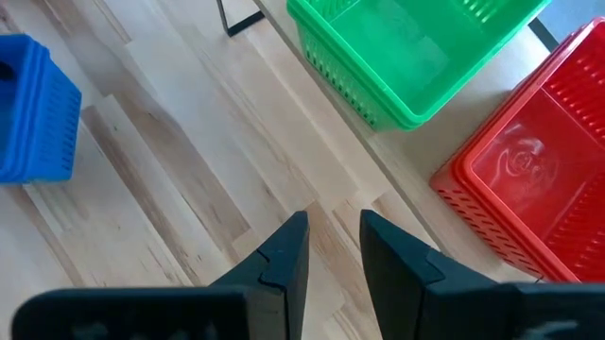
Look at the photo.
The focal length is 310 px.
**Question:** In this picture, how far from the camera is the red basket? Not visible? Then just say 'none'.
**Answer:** 9.5 inches.

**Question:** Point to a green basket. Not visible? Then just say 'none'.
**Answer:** [407, 57]

